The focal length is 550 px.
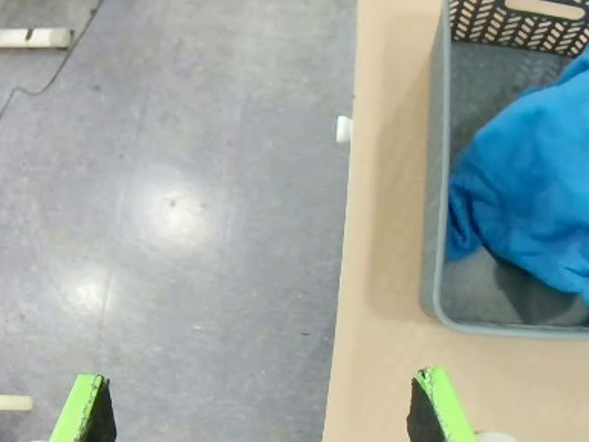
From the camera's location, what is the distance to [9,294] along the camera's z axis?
55.64 inches

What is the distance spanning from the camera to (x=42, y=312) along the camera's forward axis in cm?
139.8

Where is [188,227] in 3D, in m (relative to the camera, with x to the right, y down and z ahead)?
(-0.271, 0.016, 1.414)

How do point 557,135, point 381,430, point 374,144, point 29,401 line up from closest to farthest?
1. point 557,135
2. point 381,430
3. point 374,144
4. point 29,401

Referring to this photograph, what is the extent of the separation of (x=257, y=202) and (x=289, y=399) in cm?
50.4

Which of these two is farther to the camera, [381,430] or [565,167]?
[381,430]

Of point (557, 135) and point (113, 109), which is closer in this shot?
point (557, 135)

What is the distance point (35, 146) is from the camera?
1.485 meters

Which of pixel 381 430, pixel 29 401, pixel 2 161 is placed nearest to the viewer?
pixel 381 430

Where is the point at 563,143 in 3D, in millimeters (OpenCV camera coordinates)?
(198, -55, 373)

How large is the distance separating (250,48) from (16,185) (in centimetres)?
78.3

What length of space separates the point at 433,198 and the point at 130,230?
1.125m

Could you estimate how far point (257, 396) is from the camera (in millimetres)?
1333

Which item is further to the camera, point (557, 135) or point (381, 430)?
point (381, 430)

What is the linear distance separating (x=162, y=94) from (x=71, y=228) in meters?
0.452

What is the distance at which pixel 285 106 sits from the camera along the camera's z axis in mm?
1454

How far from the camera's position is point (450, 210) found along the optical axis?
49.2cm

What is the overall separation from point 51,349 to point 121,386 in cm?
22.7

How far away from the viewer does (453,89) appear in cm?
53.4

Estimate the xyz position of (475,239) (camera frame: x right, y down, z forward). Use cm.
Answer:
(16.6, 1.7, 49.3)

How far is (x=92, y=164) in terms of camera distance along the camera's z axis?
1.461m

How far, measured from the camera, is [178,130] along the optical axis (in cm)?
146.1

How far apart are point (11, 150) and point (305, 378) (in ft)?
3.474
